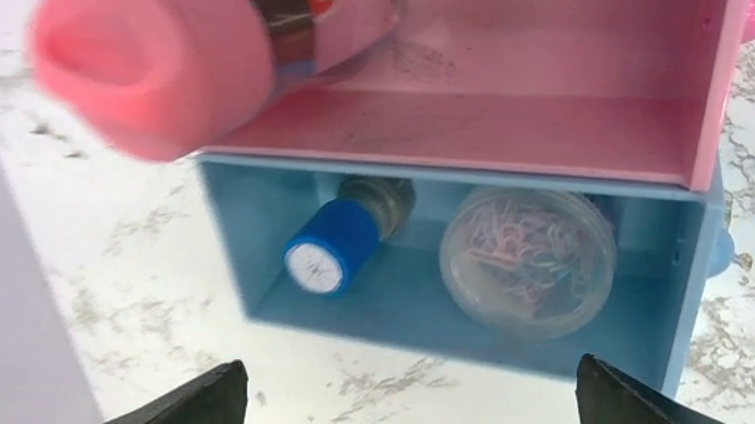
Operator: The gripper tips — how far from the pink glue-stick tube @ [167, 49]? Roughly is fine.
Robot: Around 93 mm.
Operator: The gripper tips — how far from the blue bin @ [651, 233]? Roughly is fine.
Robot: Around 132 mm.
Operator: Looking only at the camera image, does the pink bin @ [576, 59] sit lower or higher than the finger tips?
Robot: Higher.
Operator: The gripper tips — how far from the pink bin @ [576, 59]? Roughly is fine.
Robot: Around 133 mm.
